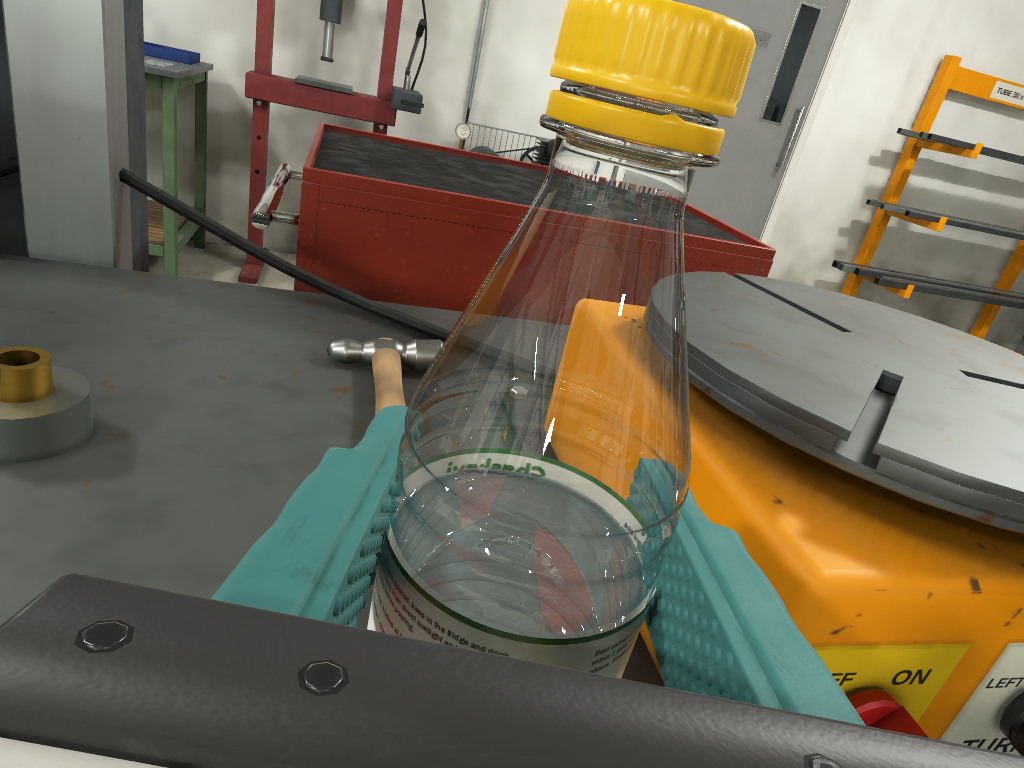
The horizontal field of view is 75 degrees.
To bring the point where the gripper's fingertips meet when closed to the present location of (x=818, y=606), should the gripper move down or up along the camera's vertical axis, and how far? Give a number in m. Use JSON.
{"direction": "down", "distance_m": 0.056}

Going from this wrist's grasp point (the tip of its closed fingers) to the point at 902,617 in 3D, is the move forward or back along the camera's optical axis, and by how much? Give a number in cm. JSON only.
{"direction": "forward", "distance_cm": 7.1}

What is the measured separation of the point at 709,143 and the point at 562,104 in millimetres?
24

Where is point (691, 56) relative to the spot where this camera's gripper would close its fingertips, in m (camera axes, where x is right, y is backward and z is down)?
(0.023, 0.088, -0.072)

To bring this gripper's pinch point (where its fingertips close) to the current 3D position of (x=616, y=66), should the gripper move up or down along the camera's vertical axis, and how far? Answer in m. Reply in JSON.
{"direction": "up", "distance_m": 0.071}

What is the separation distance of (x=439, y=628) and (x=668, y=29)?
108 mm

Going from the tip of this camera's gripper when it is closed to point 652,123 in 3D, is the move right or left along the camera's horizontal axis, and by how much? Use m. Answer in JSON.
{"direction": "right", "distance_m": 0.018}

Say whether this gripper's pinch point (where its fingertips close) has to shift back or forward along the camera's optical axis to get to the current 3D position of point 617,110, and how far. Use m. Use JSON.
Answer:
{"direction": "back", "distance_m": 0.084}

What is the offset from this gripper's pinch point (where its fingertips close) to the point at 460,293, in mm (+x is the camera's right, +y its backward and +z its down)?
(-74, -737, -150)

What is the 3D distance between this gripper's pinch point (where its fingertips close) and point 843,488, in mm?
193

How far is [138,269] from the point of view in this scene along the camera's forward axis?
43.26 inches

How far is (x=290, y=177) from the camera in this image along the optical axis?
1.151 meters

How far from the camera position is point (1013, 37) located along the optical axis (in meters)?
3.842

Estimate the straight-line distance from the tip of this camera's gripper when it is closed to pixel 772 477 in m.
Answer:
0.164

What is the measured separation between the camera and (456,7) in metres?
3.197

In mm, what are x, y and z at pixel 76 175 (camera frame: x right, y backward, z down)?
(-423, -647, -203)

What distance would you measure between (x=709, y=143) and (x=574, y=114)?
22 millimetres

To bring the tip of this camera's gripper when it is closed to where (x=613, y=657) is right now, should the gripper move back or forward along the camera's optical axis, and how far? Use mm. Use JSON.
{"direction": "back", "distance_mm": 50}

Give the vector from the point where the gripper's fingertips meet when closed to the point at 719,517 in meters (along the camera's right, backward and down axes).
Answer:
(0.089, -0.111, 0.035)

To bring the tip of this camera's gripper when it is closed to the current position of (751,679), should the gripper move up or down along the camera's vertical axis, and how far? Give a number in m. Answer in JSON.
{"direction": "down", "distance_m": 0.018}
